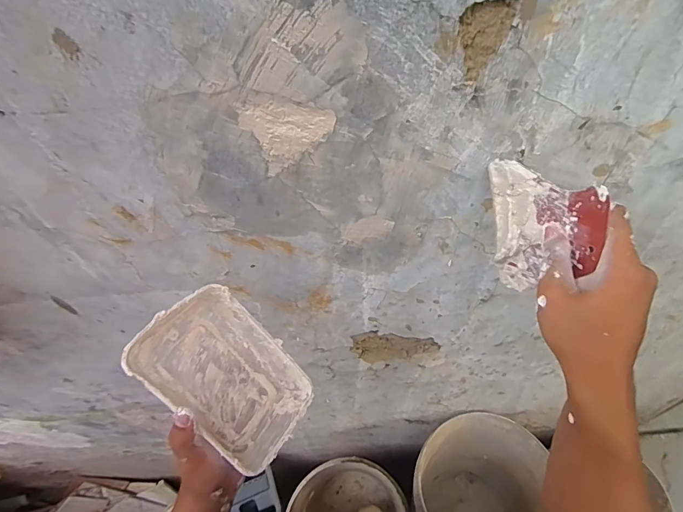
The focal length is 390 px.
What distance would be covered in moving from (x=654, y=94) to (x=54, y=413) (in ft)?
3.385

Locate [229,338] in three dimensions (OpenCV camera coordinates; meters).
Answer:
(-0.120, 0.090, 0.439)

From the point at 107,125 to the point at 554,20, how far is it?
1.037ft

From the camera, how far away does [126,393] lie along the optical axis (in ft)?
2.469

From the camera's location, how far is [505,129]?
30.3cm

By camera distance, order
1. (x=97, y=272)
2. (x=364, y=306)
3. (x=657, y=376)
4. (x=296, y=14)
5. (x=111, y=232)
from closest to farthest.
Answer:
(x=296, y=14) < (x=111, y=232) < (x=97, y=272) < (x=364, y=306) < (x=657, y=376)

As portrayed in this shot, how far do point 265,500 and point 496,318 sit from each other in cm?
89.1

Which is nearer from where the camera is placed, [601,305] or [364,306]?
[601,305]

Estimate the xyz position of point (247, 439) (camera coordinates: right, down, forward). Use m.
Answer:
(-0.095, 0.191, 0.417)

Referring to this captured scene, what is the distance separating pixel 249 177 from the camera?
0.339 meters

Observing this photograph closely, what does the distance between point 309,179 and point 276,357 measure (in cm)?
20.8

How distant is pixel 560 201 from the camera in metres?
0.291

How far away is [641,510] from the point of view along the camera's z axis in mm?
279

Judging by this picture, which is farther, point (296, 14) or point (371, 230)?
point (371, 230)

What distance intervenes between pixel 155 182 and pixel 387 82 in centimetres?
20.9

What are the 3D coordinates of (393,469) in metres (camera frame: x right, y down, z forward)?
(0.169, 0.674, 1.223)

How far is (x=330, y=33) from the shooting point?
0.817ft

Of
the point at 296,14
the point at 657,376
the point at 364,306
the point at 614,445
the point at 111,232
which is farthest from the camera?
the point at 657,376

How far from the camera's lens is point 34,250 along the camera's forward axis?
16.26 inches

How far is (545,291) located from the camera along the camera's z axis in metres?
0.275

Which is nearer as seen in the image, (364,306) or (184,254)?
(184,254)

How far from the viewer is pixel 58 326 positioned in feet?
1.764

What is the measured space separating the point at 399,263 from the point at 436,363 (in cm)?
30.8
